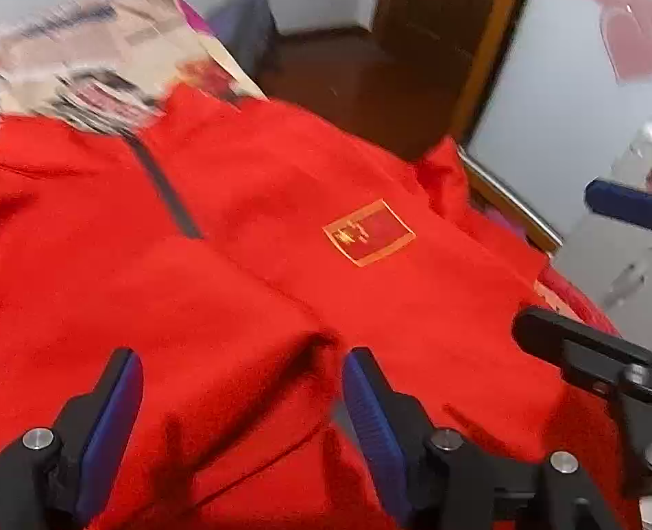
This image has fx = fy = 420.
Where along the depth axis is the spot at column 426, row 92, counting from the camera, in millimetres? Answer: 1820 mm, roughly.
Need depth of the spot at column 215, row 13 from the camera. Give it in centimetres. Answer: I'd estimate 129 cm.
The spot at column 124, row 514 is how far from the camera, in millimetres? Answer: Somewhere near 156 mm.
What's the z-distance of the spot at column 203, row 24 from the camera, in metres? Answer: 0.68 m from the camera.
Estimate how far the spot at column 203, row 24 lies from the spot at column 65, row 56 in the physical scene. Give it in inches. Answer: My estimate is 12 in.
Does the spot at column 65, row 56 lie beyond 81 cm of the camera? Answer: No
